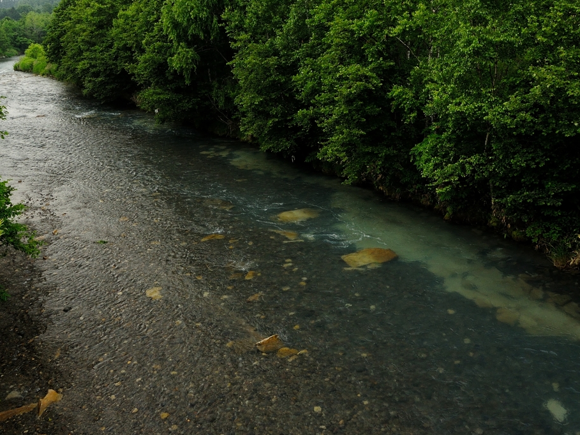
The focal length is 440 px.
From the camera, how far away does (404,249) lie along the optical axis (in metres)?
15.4

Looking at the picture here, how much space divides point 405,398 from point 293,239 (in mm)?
7903

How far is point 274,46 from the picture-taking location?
2305 centimetres

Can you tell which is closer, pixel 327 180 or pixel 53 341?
pixel 53 341

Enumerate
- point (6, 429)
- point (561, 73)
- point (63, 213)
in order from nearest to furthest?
point (6, 429)
point (561, 73)
point (63, 213)

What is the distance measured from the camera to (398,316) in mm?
11800

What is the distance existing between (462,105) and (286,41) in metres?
11.4

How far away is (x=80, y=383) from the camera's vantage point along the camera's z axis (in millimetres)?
9364

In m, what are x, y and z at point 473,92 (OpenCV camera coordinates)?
(5.95, -4.06, 14.14)

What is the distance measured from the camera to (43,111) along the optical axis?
39.9m

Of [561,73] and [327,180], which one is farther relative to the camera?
[327,180]

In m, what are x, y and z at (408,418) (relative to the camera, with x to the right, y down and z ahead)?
(2.31, 3.92, 8.53)

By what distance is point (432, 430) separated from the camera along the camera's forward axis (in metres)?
8.29

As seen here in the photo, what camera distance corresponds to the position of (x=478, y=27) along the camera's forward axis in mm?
13659

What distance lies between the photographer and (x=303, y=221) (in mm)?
17649

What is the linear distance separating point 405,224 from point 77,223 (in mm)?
12679

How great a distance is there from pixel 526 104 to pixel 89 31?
4264 centimetres

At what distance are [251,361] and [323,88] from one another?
42.8ft

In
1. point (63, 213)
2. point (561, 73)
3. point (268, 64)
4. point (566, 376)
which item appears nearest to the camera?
point (566, 376)

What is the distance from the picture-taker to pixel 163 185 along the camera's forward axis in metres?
21.6

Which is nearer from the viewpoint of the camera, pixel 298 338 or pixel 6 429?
pixel 6 429

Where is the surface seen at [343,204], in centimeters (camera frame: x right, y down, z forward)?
(237, -58, 1935)

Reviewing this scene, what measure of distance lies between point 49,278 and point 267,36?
1708cm
